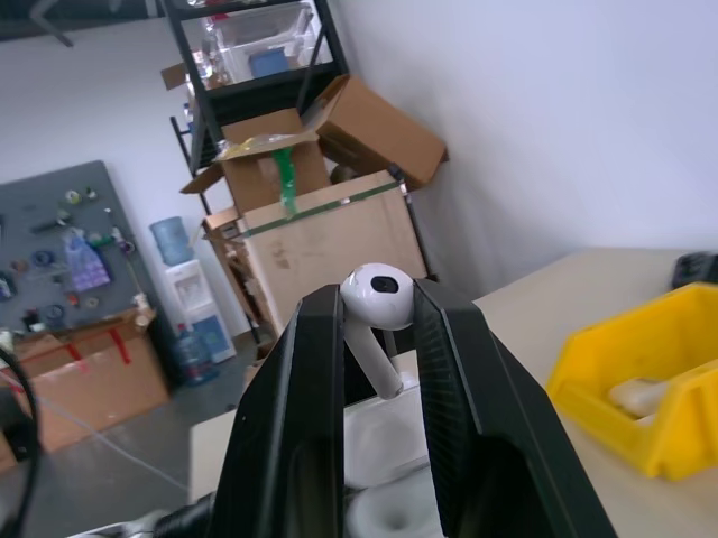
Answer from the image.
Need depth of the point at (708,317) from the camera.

around 42.0 centimeters

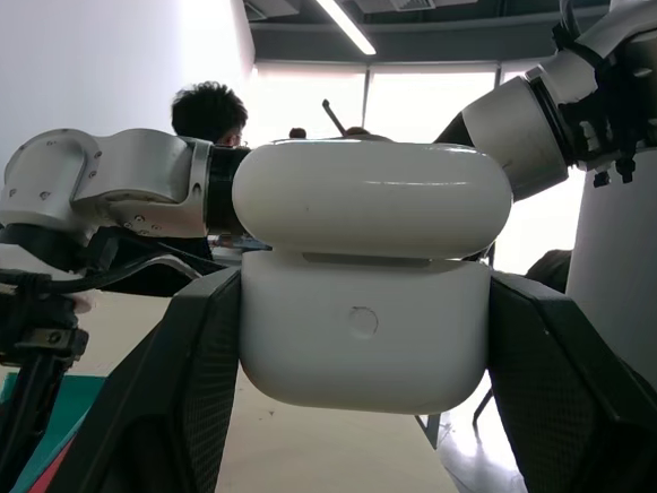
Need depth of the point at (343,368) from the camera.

around 8.5 centimeters

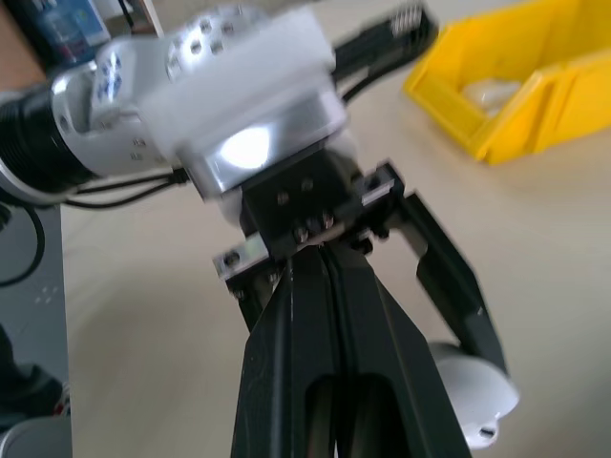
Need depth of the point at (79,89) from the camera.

around 18.0 centimeters

